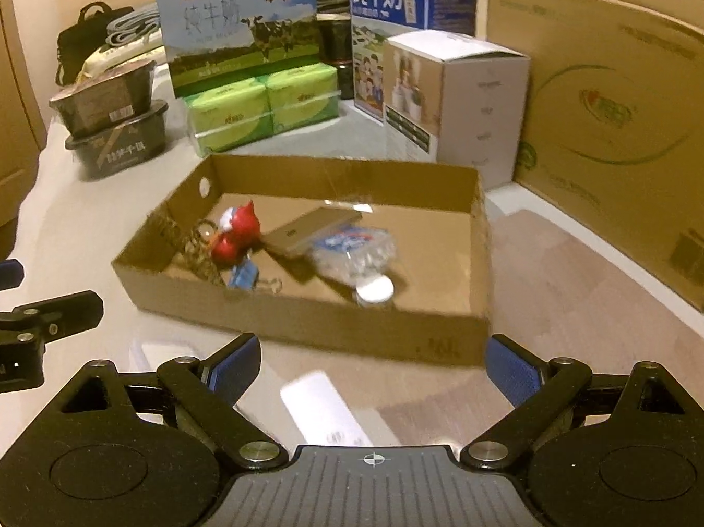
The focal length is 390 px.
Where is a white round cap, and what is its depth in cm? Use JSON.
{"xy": [374, 289], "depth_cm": 32.3}
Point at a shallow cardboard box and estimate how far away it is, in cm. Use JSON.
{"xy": [321, 328], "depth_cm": 29.4}
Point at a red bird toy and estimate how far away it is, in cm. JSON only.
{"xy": [235, 234], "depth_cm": 37.9}
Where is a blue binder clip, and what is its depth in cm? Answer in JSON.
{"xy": [247, 276], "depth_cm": 36.8}
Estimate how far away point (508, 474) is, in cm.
5.4
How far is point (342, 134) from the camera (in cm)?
62.5
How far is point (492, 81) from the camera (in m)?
0.393
